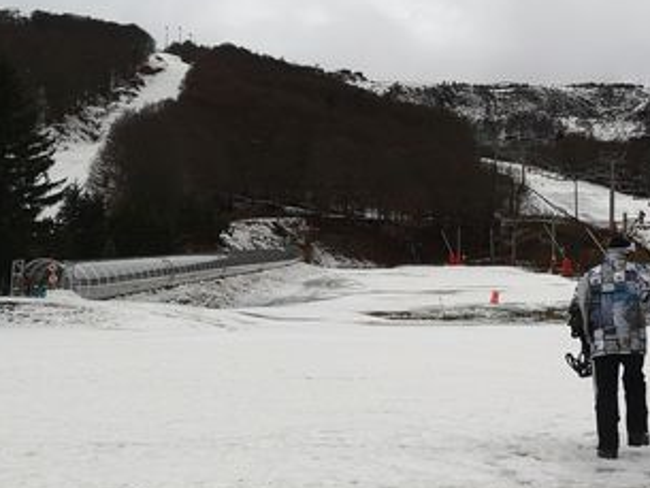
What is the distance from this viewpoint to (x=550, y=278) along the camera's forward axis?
2142 inches

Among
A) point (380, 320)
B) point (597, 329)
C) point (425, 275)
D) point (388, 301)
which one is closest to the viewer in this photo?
point (597, 329)

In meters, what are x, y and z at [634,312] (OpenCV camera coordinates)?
(2.53, 0.56, 7.74)

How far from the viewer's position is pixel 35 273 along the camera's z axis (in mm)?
35834

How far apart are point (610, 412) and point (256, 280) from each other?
47.0 meters

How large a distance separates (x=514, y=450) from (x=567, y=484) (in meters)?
1.38

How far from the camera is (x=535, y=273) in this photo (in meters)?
59.0

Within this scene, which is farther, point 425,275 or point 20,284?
point 425,275

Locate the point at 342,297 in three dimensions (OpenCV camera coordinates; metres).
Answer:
(0.85, 2.57, 46.64)

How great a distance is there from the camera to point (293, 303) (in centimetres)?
4629

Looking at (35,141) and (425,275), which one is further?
(425,275)

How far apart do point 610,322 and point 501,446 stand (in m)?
1.42

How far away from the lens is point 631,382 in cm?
794

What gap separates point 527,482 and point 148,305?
2497 cm

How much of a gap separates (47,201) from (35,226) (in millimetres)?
4542

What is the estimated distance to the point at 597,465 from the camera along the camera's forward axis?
7.23m

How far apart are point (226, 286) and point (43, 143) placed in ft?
37.5

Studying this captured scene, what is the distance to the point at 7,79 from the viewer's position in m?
49.2

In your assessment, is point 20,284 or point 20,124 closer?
point 20,284

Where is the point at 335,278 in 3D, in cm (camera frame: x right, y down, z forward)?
(65, 197, 5587)

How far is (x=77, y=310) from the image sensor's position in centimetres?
2725

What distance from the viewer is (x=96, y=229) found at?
68.4 meters

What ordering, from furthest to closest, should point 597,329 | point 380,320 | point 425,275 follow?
point 425,275 > point 380,320 > point 597,329
